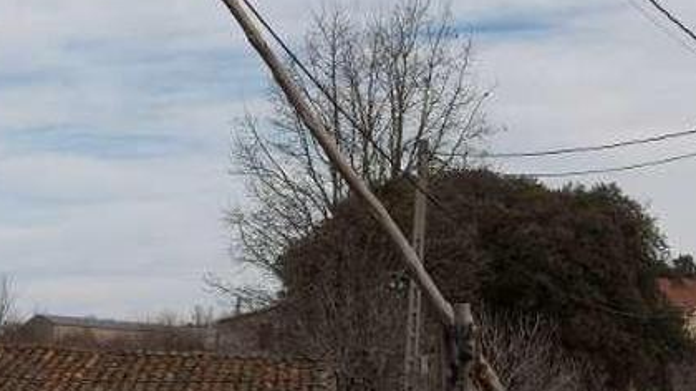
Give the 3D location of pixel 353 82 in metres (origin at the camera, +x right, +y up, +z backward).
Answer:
(0.13, 2.51, -35.88)

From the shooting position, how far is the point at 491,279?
38.5 m

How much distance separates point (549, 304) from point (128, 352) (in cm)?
1242

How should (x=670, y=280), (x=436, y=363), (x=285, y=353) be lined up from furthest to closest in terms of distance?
(x=670, y=280)
(x=285, y=353)
(x=436, y=363)

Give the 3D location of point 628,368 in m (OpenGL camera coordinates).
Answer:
(6.87, -4.24, -39.88)

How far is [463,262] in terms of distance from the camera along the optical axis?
36882 mm

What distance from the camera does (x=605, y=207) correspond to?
4162 centimetres

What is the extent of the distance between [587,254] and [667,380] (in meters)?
4.73

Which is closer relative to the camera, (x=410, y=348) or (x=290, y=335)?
(x=410, y=348)

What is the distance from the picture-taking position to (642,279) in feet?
136

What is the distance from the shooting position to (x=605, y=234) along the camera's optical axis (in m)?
40.5

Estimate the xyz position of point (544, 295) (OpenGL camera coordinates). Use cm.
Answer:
(469, -240, -3894)

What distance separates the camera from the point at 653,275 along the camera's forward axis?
138ft

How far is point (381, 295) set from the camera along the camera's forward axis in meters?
32.4

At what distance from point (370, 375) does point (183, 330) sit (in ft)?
83.5

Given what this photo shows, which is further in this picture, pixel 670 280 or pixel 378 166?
pixel 670 280

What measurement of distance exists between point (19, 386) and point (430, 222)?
39.6ft

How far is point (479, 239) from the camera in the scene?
3832cm

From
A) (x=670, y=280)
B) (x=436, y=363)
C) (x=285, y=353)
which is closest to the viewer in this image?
(x=436, y=363)

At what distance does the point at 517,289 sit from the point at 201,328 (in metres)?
17.3

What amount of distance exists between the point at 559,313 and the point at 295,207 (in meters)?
7.53

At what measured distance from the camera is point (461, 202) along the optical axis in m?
37.7
